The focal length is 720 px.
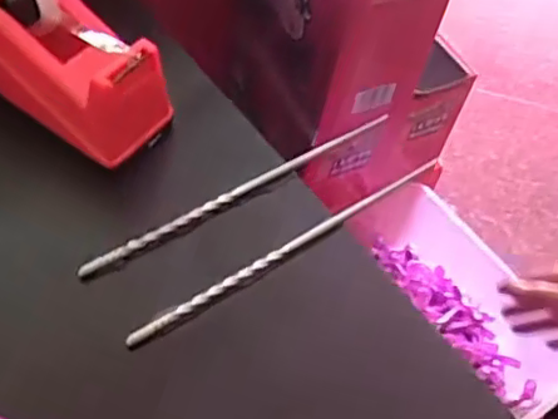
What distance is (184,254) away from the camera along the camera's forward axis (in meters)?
0.445

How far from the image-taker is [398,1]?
58.9 cm

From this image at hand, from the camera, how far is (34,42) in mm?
410

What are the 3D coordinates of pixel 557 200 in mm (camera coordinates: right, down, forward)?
(598, -20, 1580)

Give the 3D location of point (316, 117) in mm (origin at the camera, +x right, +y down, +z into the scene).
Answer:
(36, -88, 690)

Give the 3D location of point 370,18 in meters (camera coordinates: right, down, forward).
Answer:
(0.075, -0.158, 0.600)

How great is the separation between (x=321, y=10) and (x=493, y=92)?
1.285 metres

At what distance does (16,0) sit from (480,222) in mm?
1220

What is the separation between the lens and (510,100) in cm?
177.7

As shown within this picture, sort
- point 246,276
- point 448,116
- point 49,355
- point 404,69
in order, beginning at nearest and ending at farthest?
point 246,276 < point 49,355 < point 404,69 < point 448,116

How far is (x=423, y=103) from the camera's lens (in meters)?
0.776

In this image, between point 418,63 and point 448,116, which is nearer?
point 418,63

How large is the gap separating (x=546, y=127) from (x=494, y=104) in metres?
0.128

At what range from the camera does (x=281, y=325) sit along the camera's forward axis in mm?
427

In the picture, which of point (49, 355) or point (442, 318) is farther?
point (442, 318)

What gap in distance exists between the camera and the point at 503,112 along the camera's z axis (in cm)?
173.9

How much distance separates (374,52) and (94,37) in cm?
28.6

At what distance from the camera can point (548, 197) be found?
5.200 feet

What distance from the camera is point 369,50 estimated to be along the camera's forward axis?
63.8 cm

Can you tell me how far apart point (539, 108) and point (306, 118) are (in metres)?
1.237

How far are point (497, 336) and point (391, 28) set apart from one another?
44.7 centimetres

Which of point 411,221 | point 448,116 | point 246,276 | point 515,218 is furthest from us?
point 515,218

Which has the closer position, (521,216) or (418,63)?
(418,63)
